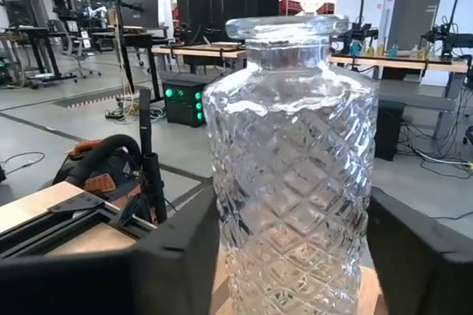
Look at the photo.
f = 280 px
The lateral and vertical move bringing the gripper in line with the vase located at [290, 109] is 0.006 m to the left and 0.042 m up.
